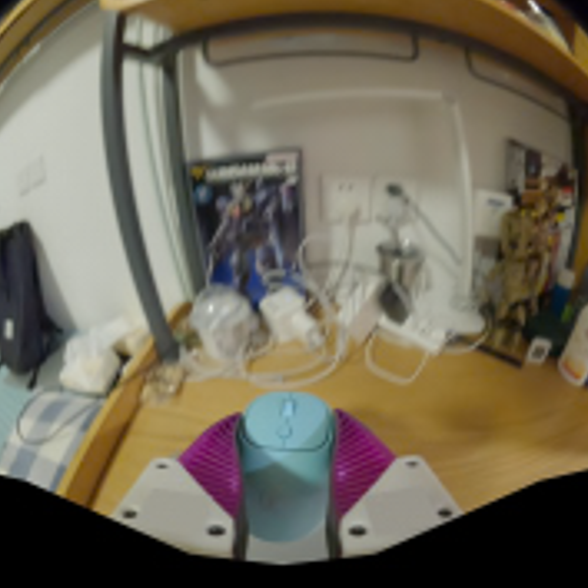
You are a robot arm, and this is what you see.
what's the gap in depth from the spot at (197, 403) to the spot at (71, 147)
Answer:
The gap is 10.4 cm.
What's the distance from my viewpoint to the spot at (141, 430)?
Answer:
The spot at (141, 430) sits about 33.2 cm away.
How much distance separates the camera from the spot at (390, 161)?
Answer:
It's roughly 46.2 cm from the lens.
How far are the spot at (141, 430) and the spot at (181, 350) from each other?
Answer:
Just about 15.7 cm.
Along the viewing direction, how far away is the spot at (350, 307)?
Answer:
The spot at (350, 307) sits about 43.8 cm away.
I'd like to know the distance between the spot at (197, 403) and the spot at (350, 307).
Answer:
It comes to 26.8 cm.
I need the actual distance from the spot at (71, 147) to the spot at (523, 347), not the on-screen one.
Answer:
About 109.1 cm, straight-line.
